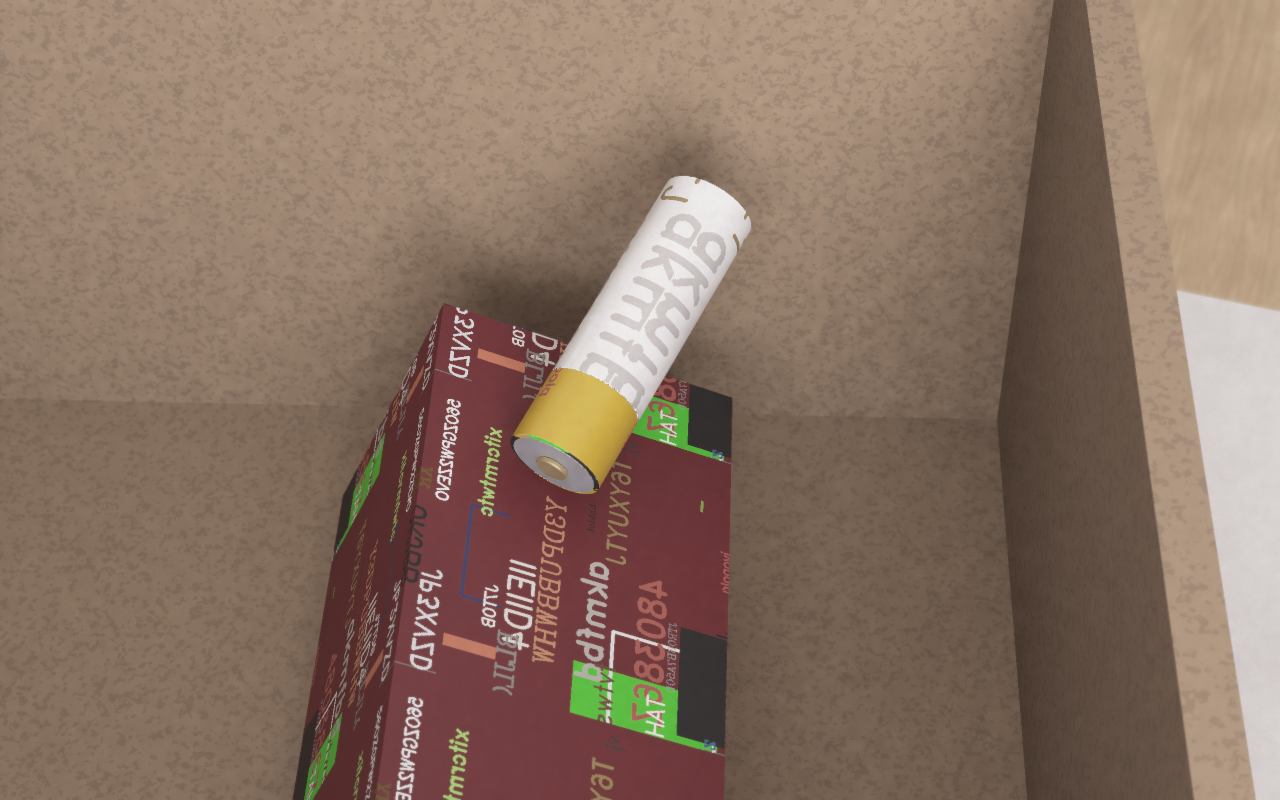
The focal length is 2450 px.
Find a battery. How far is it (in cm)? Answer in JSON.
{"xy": [631, 335], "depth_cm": 50.7}
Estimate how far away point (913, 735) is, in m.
0.569
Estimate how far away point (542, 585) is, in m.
0.496
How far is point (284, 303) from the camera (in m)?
0.617
